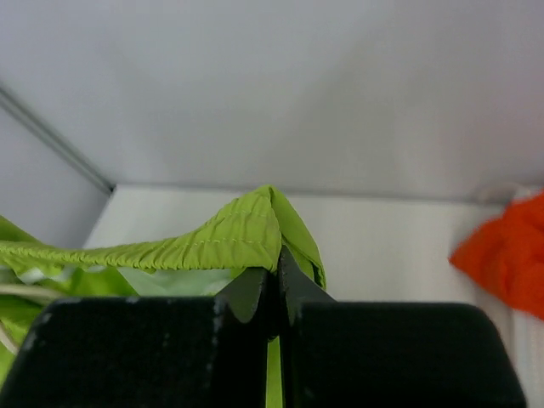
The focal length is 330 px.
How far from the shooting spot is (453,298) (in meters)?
0.573

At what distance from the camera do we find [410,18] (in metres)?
0.363

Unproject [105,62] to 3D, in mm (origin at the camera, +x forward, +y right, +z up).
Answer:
(522, -264, 236)

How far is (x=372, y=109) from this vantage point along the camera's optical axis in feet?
1.598

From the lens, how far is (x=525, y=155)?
0.500 m

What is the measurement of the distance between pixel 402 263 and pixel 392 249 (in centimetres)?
3.5

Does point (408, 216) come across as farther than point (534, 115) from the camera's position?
Yes

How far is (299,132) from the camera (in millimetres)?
566

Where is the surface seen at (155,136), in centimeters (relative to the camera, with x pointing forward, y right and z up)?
(67.1, -23.6, 14.9)

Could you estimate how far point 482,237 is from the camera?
50.5cm

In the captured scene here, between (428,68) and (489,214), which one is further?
(489,214)

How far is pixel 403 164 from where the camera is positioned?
1.906 ft

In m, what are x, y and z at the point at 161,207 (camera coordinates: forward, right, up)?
(0.848, -0.280, 0.003)

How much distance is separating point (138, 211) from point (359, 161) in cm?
58.1

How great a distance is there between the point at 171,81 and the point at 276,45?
0.193 meters

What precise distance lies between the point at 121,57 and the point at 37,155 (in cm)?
42.3

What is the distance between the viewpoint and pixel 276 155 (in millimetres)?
641

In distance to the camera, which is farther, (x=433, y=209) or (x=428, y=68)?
(x=433, y=209)

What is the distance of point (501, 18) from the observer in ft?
1.125

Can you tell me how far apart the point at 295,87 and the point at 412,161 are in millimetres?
249

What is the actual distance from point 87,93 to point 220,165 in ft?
0.923
